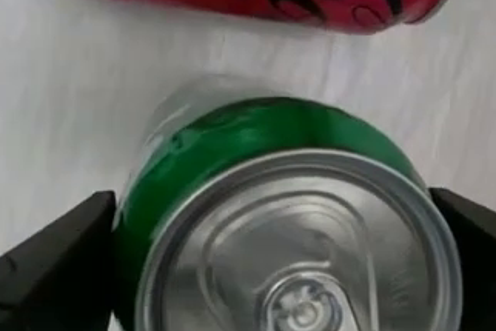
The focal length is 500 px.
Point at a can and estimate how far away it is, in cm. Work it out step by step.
Pixel: (287, 268)
Opposite edges: (116, 247), (455, 247)
Size in the image = 455 - 116 = 339 px
Physical size ≈ 5.8 cm
Depth = focal length · physical size / size in the image = 500 · 5.8 / 339 = 8.6 cm
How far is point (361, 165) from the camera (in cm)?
8.0
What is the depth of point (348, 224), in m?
0.082
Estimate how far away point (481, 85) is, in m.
0.209
